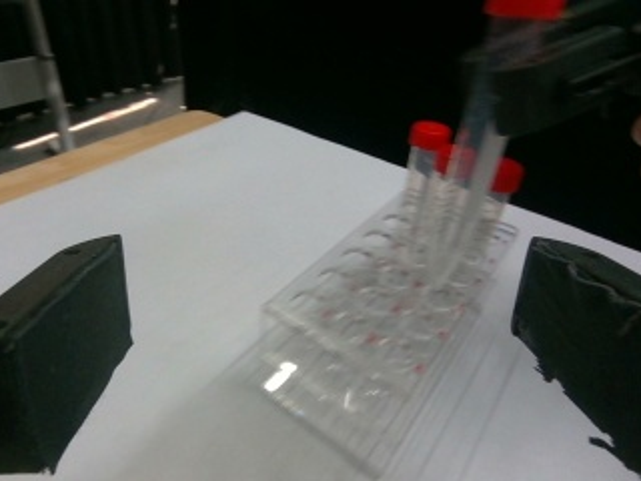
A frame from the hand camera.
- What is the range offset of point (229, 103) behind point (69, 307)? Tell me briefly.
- Roughly 134.6 centimetres.
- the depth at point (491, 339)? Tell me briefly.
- Depth: 30.7 centimetres.
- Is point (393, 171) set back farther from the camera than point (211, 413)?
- yes
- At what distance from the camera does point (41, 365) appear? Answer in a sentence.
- That's 6.3 centimetres.
